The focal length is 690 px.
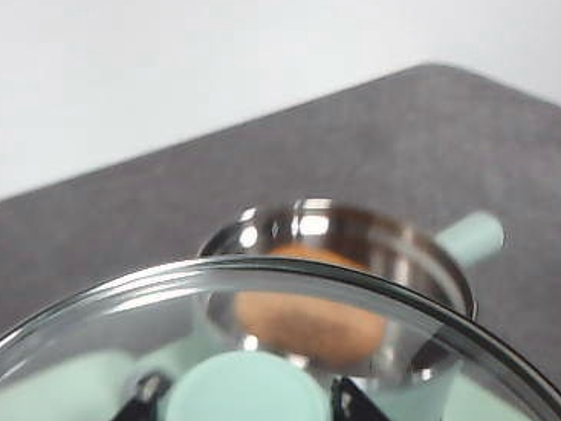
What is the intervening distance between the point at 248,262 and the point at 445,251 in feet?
0.823

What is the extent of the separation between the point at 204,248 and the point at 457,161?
48.7cm

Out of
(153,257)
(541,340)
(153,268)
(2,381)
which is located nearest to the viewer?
(2,381)

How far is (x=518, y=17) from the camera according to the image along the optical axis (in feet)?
3.902

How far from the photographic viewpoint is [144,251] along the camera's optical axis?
63.0 centimetres

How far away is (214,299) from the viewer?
19.8 centimetres

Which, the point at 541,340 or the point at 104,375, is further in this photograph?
the point at 541,340

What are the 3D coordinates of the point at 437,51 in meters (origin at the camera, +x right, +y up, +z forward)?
(0.238, 0.241, 1.081)

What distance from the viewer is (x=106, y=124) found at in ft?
2.414

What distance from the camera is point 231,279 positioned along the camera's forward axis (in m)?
0.198

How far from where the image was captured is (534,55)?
1.288 m

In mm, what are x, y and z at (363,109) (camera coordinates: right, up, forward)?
(108, 132, 922)

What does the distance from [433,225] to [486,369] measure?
53.7cm

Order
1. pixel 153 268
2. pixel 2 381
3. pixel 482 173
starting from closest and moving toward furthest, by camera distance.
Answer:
1. pixel 2 381
2. pixel 153 268
3. pixel 482 173

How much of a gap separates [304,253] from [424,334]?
0.272 m

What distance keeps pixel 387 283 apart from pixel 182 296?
57mm

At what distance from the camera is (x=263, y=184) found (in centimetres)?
74.7

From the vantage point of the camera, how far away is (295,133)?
850 mm

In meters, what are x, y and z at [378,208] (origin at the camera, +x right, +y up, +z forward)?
(0.101, 0.001, 0.722)

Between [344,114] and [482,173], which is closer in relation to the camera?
[482,173]

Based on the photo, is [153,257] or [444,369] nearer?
[444,369]

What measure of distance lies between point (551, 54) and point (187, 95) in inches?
32.20

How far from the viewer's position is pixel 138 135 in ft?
2.528
